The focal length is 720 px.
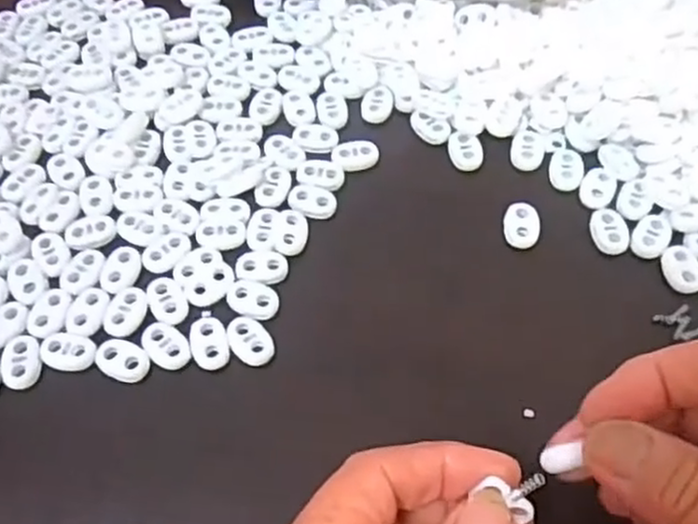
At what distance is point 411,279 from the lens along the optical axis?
320mm

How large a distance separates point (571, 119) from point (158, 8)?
0.758 ft

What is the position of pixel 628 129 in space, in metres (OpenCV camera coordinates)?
(0.131, -0.062, 0.340)

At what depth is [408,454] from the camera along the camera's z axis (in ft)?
0.678

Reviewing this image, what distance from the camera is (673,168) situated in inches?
13.03

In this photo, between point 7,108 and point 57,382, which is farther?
point 7,108

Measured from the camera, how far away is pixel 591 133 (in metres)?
0.347

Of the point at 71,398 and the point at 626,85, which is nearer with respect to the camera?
the point at 71,398

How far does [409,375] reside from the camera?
0.981 feet

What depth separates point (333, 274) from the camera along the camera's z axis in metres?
0.316

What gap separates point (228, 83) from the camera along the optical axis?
367mm

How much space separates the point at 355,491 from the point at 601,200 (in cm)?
19.9

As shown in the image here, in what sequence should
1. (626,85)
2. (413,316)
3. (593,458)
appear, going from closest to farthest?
(593,458) < (413,316) < (626,85)

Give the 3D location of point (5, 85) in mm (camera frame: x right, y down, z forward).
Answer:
(-177, -91, 362)

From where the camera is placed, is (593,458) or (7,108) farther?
(7,108)

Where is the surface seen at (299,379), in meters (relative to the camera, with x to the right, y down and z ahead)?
(-0.020, 0.047, 0.290)

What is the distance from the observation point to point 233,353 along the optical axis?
290 millimetres

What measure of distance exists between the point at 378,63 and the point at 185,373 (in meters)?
0.185

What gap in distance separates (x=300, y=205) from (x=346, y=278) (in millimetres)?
42

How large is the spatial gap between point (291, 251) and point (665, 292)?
0.531 ft

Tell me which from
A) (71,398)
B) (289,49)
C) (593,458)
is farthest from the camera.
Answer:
(289,49)

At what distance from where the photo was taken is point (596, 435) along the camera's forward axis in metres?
0.212

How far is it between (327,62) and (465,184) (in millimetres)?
100
